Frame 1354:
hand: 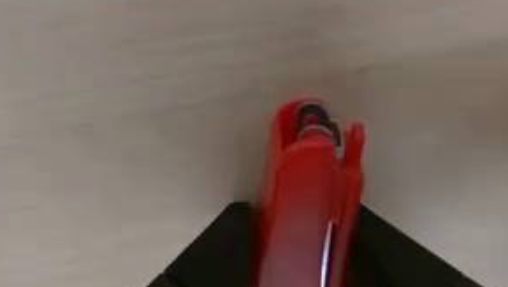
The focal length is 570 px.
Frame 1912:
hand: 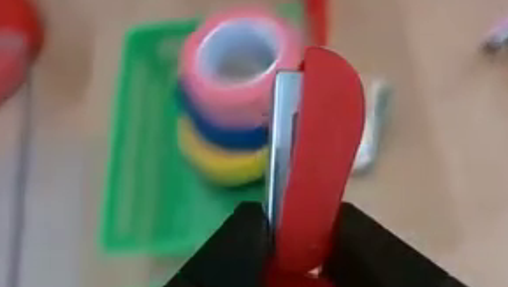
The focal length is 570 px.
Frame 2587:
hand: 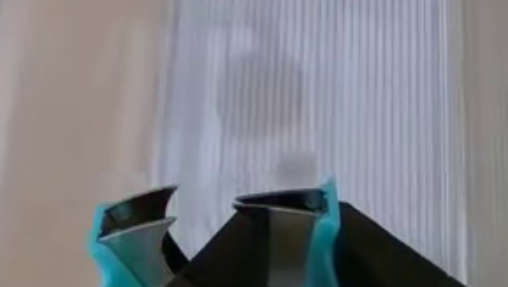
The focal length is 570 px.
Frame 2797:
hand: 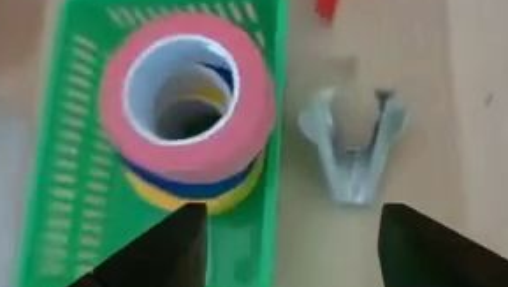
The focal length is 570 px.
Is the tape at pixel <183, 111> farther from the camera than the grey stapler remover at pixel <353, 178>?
no
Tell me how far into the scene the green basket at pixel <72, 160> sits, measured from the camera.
Its depth is about 28cm.
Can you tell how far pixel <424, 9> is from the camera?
30cm from the camera.
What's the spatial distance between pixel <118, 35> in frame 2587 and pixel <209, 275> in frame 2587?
Roughly 19cm.
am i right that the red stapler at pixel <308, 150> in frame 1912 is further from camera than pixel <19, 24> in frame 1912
no
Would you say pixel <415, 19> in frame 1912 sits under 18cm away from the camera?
no
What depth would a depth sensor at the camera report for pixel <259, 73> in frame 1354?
I'd say 10cm.
